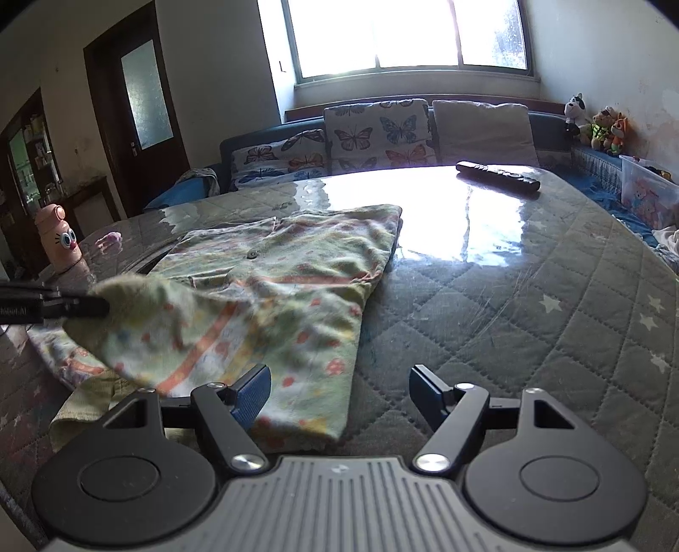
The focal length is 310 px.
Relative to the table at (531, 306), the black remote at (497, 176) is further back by 24.1 cm.
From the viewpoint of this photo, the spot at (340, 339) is 19.3 cm away.
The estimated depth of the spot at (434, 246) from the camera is 31.2 cm.
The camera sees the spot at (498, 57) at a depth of 187.2 cm.
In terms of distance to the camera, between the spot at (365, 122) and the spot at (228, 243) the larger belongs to the spot at (365, 122).
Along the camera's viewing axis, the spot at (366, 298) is 23.7 cm out.
